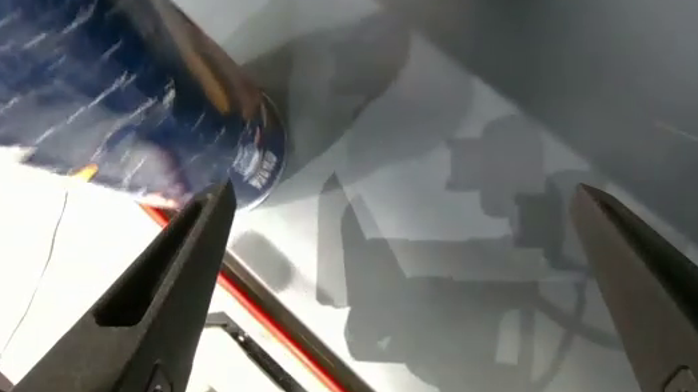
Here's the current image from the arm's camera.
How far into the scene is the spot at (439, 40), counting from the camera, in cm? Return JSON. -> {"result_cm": 23.3}
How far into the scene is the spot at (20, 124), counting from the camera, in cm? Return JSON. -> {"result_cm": 9.1}
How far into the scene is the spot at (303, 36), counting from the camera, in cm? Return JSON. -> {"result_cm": 24.0}
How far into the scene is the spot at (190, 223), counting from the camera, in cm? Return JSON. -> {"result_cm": 10.7}
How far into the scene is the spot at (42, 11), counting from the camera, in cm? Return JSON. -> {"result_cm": 7.9}
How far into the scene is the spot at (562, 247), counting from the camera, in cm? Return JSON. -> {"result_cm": 20.3}
